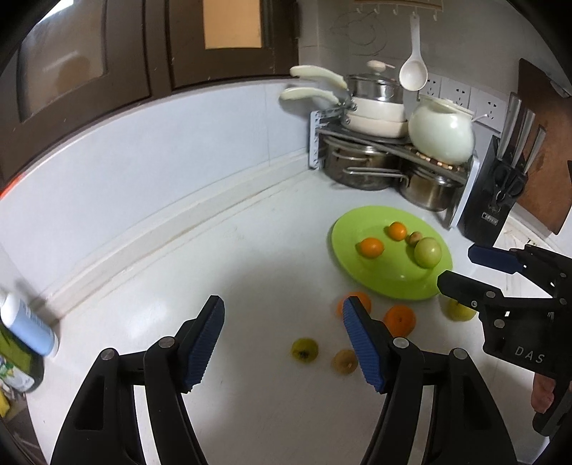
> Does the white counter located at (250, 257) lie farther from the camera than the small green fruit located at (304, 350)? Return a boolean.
true
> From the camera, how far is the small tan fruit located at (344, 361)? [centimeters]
Maybe 19.9 centimeters.
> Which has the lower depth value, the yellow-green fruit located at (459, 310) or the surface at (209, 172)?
The yellow-green fruit located at (459, 310) is closer.
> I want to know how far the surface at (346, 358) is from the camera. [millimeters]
Around 200 millimeters.
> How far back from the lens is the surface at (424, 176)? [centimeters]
Roughly 39.0 centimeters from the viewpoint.
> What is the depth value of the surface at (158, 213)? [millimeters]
The camera is 351 millimeters from the surface at (158, 213).
